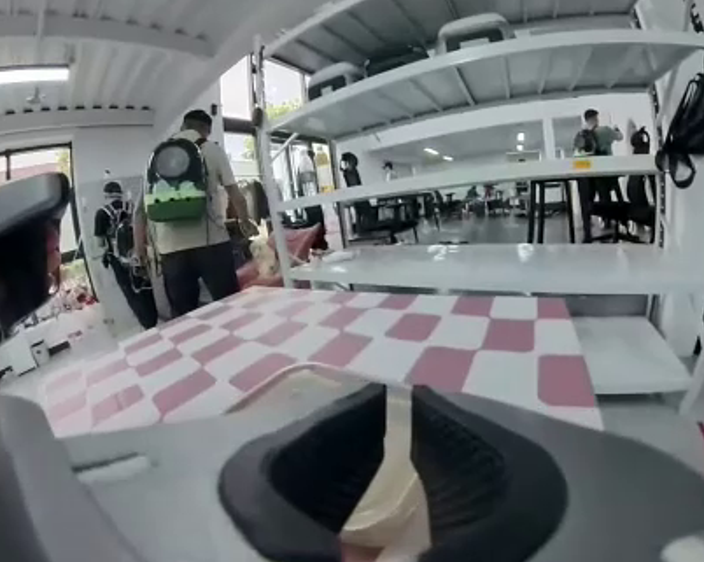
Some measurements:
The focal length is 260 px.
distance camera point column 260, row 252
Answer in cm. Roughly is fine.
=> 220 centimeters, roughly.
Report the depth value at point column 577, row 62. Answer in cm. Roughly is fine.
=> 59 centimeters, roughly.
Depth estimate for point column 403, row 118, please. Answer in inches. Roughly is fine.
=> Somewhere near 56 inches.
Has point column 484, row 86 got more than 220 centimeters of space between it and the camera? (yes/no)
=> no
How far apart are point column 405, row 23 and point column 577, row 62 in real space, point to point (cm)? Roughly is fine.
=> I'd say 87 centimeters.
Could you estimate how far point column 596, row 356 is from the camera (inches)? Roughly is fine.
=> Somewhere near 36 inches.
